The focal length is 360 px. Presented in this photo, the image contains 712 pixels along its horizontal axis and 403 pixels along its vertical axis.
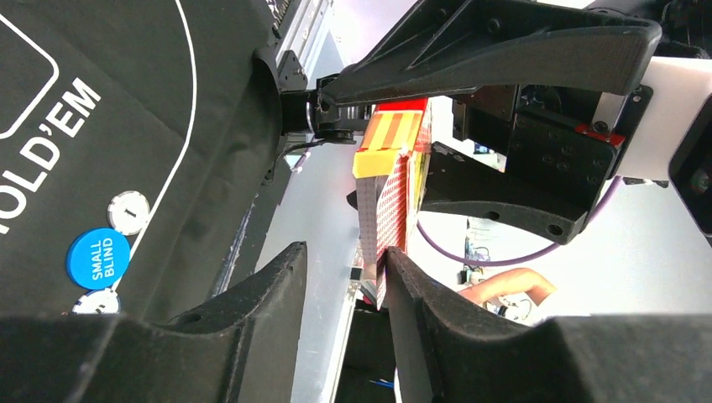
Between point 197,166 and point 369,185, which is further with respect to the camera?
point 197,166

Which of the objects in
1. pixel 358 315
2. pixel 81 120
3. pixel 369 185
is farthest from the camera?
pixel 358 315

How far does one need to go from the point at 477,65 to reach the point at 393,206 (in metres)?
0.067

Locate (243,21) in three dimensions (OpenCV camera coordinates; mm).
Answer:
(-133, -231, 454)

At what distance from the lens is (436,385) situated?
61 millimetres

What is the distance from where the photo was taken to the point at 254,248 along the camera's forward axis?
50.3 cm

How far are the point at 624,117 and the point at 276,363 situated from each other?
0.173m

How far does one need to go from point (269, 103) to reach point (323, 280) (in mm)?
375

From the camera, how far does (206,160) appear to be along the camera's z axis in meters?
0.411

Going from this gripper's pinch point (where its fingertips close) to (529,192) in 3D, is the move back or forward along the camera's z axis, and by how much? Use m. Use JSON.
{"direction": "forward", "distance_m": 0.048}

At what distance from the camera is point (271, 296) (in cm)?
8.7

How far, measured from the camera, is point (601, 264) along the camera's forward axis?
2395 millimetres

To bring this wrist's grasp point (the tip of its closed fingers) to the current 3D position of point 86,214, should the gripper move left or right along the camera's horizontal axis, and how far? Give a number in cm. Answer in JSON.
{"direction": "left", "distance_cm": 20.8}

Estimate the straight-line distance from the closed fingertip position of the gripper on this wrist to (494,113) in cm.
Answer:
11.4

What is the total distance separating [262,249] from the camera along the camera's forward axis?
522 millimetres

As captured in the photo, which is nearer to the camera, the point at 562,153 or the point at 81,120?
the point at 562,153

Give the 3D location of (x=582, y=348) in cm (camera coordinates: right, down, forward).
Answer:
(2.1, 1.3, 3.2)

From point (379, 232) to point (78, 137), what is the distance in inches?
10.72

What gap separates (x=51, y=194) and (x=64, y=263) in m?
0.054

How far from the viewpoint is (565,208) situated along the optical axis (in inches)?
7.38

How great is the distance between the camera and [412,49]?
0.558ft

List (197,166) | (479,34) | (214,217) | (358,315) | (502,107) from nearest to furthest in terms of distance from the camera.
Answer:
(479,34) < (502,107) < (197,166) < (214,217) < (358,315)

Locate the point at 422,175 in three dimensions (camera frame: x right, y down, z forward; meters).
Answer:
(0.037, -0.015, 0.181)

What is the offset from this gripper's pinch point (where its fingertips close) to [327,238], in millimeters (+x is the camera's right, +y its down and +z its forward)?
(-43, 51, 591)

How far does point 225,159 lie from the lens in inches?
17.31

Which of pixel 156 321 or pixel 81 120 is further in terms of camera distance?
pixel 156 321

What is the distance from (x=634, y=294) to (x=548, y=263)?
518 millimetres
